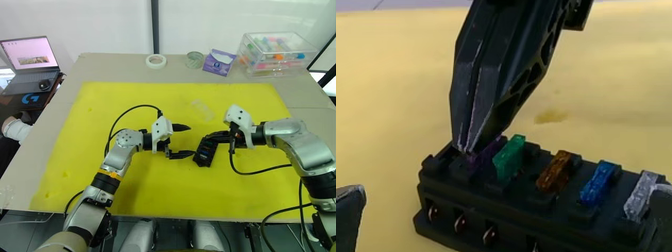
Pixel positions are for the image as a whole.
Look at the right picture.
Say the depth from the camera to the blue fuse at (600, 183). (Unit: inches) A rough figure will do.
The camera is 6 inches from the blue fuse at (600, 183).
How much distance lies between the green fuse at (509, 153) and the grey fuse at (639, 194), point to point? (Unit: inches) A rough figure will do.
Somewhere around 2 inches.
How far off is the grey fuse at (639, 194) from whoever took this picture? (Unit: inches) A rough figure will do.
6 inches or so.
